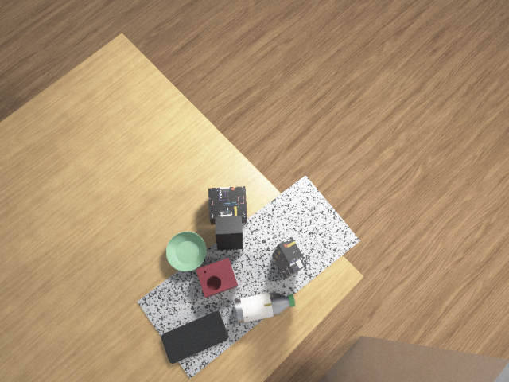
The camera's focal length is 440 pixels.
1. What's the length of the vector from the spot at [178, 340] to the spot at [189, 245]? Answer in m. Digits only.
0.234
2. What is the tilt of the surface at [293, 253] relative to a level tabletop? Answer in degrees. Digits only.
0
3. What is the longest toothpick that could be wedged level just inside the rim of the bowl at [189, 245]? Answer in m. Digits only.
0.099
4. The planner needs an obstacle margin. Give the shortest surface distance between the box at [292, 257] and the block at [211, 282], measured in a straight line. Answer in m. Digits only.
0.108
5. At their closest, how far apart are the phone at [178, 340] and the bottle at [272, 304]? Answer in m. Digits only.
0.035
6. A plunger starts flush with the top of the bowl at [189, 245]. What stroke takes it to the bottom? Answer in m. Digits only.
0.023
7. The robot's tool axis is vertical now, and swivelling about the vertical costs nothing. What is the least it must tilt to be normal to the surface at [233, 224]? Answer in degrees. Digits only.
18
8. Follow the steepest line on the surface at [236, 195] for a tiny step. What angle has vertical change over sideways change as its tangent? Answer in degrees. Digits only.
0
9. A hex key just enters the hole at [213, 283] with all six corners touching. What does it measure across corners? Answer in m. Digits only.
0.036
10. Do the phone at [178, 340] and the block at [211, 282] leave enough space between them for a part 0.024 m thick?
Yes
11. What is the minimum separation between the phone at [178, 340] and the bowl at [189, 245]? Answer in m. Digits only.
0.116
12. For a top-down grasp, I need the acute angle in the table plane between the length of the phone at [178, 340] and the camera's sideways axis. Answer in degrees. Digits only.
23
